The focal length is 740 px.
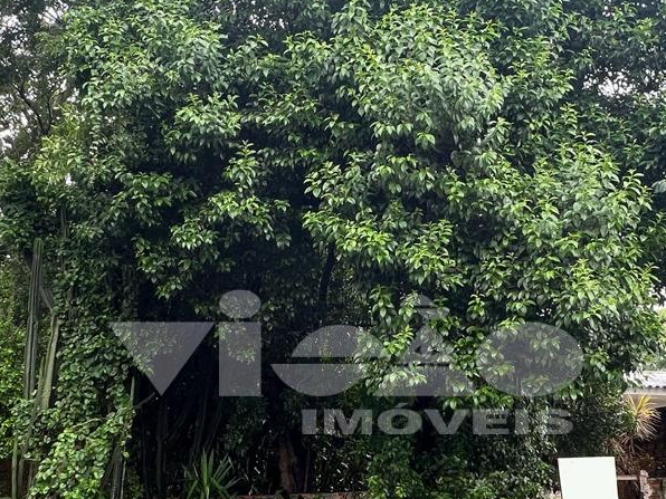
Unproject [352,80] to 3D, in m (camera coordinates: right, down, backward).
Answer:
(0.17, -1.39, -6.56)

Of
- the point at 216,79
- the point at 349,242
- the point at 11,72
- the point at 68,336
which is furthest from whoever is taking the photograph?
the point at 11,72

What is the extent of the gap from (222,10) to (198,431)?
4.55 m

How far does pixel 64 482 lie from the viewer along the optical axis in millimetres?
7162

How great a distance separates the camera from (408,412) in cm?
702

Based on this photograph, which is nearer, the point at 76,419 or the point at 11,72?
the point at 76,419

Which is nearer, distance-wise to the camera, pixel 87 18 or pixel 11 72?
pixel 87 18

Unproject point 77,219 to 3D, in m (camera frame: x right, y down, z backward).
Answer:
(-2.80, -0.30, -8.29)

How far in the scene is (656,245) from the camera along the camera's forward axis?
710 centimetres

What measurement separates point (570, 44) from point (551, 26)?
0.86 meters

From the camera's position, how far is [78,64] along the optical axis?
7499 mm

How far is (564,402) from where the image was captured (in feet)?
24.1

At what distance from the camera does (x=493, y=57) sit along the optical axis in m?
7.09

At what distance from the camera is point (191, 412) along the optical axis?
8.71 metres

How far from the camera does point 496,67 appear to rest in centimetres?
709

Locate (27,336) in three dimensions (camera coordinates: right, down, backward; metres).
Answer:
(-3.57, 1.04, -8.64)

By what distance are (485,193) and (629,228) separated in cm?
159

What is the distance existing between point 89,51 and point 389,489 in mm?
4927

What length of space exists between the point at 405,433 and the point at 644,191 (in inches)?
122

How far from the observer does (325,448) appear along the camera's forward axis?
8.83 m

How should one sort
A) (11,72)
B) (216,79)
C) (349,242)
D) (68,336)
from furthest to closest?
(11,72)
(68,336)
(216,79)
(349,242)

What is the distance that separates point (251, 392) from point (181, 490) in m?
1.47

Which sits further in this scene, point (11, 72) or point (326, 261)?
point (11, 72)
